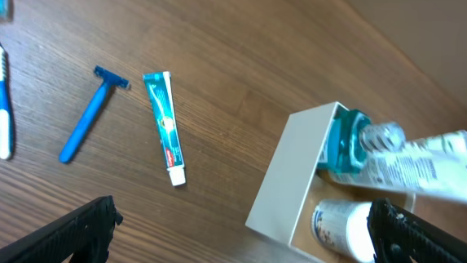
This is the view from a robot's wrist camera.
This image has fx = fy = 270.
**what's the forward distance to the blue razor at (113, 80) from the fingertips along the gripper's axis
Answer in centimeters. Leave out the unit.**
22.7

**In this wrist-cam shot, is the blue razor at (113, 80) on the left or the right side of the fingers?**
left

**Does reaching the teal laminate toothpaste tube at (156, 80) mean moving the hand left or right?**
left

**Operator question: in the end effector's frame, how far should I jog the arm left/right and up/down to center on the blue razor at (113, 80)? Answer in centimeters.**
left: 15.3 and down: 2.7

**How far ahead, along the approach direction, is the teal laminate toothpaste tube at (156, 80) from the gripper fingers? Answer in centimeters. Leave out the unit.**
25.0

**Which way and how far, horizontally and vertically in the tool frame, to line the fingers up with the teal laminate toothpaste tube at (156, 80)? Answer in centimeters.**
left: 11.0 and down: 3.4

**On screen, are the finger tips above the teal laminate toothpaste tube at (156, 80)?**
no

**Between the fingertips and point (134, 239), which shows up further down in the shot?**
point (134, 239)

